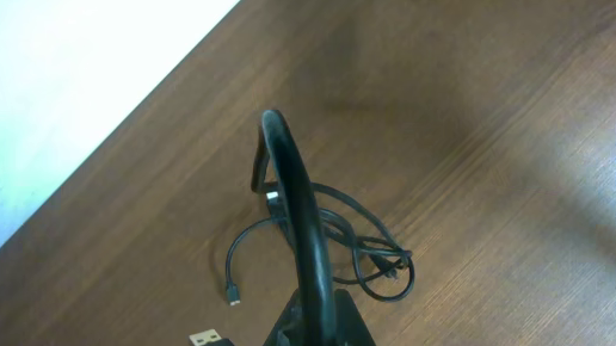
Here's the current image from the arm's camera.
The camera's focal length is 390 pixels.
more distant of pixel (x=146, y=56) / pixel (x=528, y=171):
Pixel (x=146, y=56)
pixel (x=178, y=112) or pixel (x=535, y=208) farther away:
Pixel (x=178, y=112)
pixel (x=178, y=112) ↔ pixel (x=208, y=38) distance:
12.2 centimeters
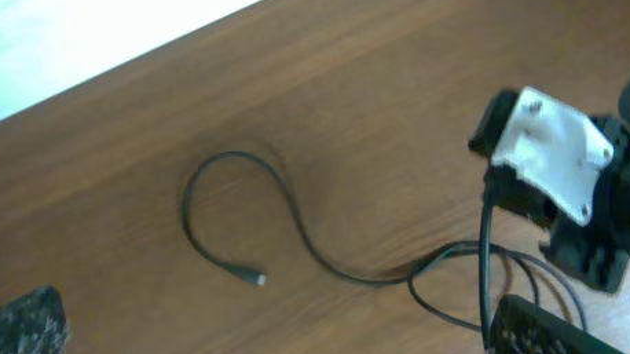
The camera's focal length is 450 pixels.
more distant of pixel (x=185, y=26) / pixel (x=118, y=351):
Pixel (x=185, y=26)
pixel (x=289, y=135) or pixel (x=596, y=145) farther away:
Pixel (x=289, y=135)
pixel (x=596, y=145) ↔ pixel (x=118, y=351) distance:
50.1 centimeters
